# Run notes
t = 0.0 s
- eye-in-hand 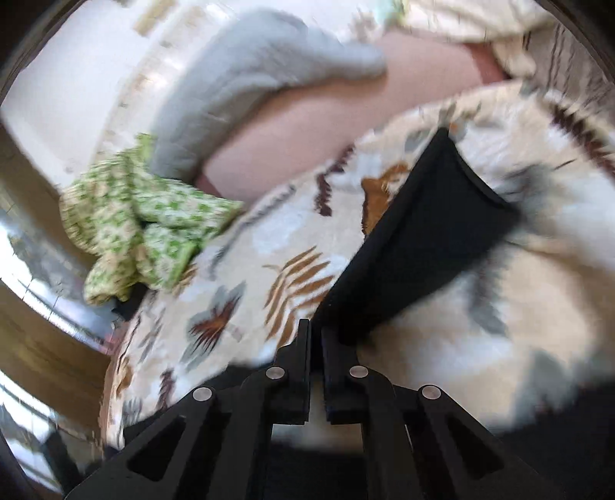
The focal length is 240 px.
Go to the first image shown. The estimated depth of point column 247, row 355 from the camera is 24.5 cm.
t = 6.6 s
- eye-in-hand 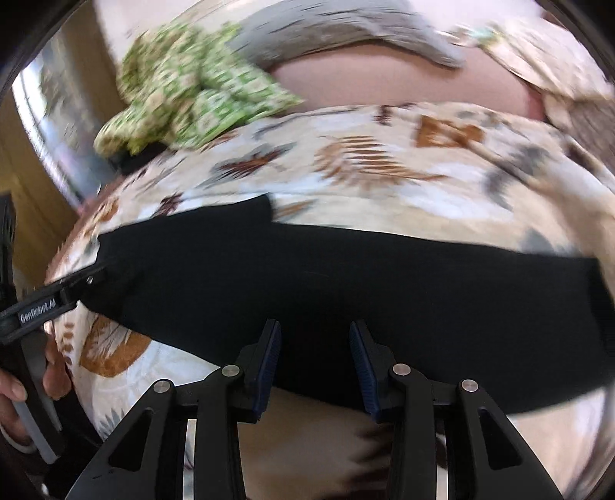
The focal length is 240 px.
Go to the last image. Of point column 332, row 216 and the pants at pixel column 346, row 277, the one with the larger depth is point column 332, row 216.
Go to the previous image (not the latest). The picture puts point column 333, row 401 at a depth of 6.8 cm.
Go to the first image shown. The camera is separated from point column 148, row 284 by 56.8 cm.
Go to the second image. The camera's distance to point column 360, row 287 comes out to 14.2 cm.
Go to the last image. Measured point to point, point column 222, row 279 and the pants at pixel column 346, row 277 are 8.9 cm apart.
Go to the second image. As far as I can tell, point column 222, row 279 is 16.5 cm from the camera.
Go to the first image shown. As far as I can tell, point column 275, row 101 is 36.8 cm from the camera.
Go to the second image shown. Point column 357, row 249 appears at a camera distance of 16.0 cm.
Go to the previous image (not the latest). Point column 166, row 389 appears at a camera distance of 29.1 cm.
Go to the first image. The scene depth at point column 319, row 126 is 38.7 cm.
